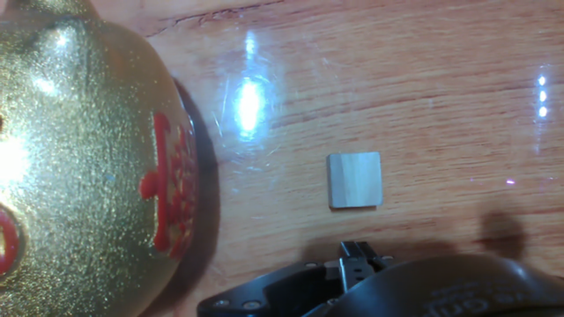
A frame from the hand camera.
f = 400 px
Suppose someone insists the pig located at (88, 149) is not closer to the camera than the cube located at (355, 180). Are they wrong or right?
(A) right (B) wrong

B

Would the pig located at (88, 149) have to shift right in the image to move horizontally toward the cube located at (355, 180)?
(A) yes (B) no

A

Pushing the pig located at (88, 149) leftward: does that bring it nearer the image centre?
(A) yes (B) no

B

Would the camera flash's light be stronger by the time it reached the pig located at (88, 149) than at the cube located at (355, 180)?
(A) yes (B) no

A

